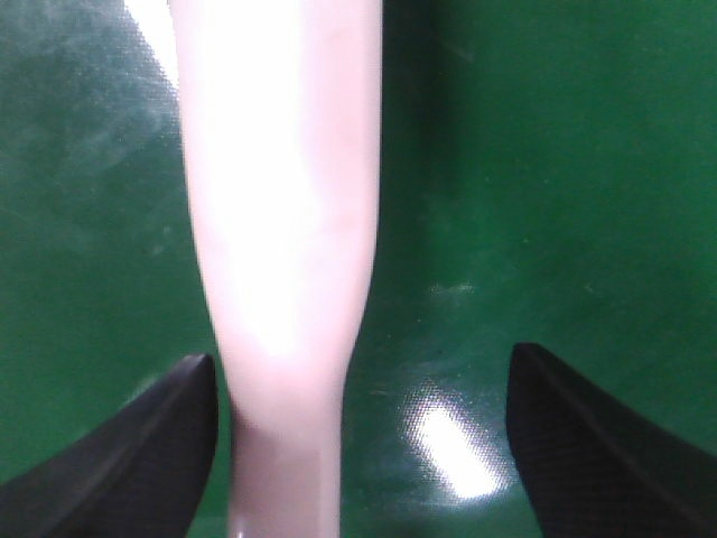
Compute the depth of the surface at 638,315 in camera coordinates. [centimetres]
The distance between the lens and the surface at 638,315 is 18.1 centimetres.
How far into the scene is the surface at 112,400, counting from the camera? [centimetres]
The z-distance from the camera to the surface at 112,400 is 18.7 centimetres.
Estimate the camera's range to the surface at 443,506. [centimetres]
The surface at 443,506 appears at a camera distance of 19.9 centimetres.
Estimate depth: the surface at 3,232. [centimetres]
In camera coordinates, the surface at 3,232 has a depth of 17.2 centimetres.
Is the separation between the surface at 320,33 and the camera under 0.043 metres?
no
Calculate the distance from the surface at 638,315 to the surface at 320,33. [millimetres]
The Euclidean distance from the surface at 638,315 to the surface at 320,33 measures 141 millimetres.
